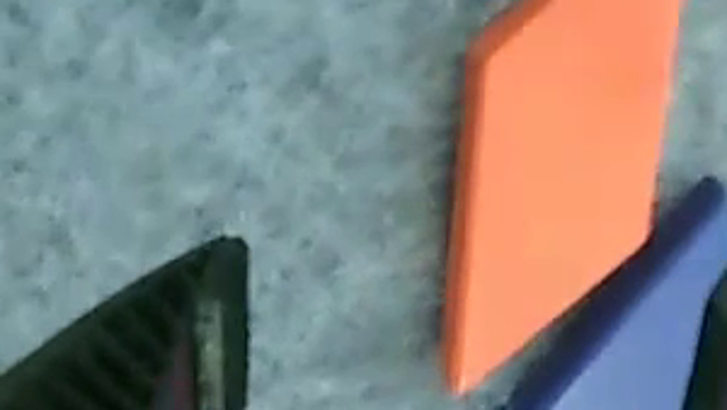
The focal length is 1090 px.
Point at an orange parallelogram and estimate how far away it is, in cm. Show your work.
Location: (568, 78)
Edge pixels: (463, 114), (660, 144)
Size in pixels = √((660 − 463)² + (144 − 114)²) = 199 px
True size ≈ 2.6 cm
Distance from the camera = focal length × true size / size in pixels = 1090 × 2.6 / 199 = 14.2 cm
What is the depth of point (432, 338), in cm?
15.7
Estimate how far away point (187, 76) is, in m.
0.144
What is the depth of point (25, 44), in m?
0.141
